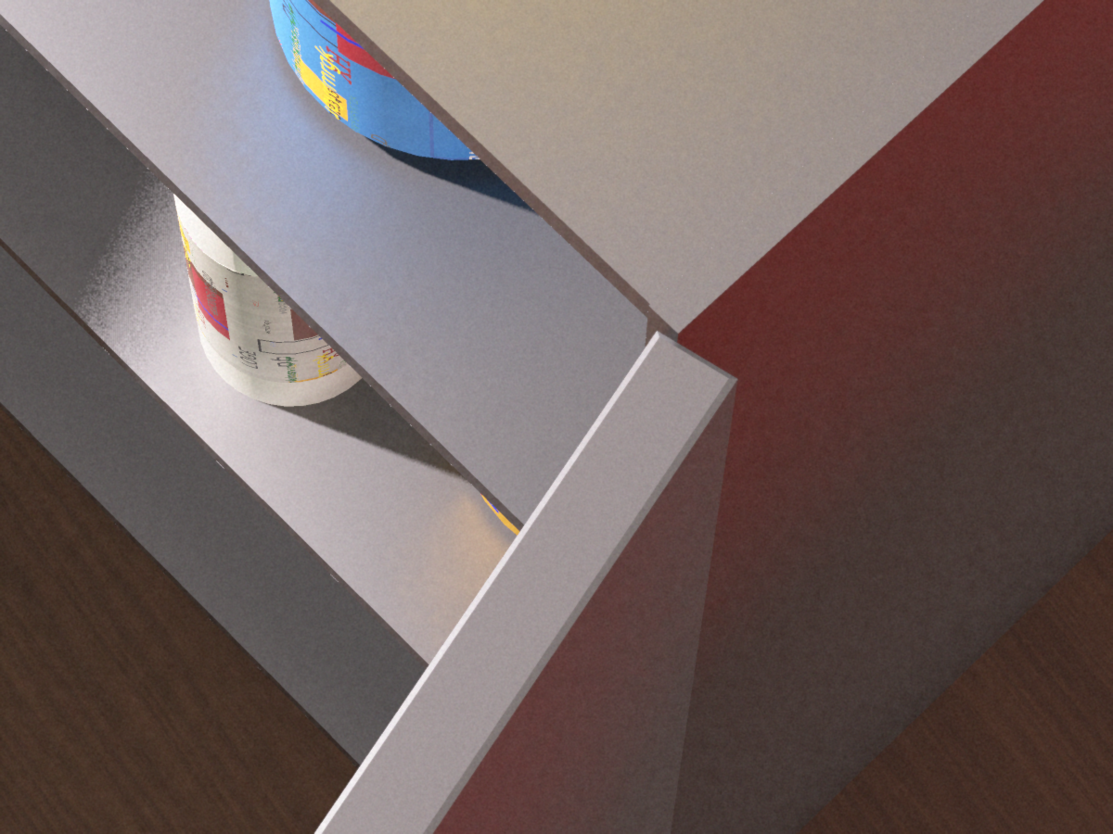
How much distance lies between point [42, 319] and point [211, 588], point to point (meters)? 0.088
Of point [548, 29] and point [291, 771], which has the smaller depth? point [548, 29]
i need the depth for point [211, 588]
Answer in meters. 1.092
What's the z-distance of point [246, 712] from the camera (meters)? 1.087
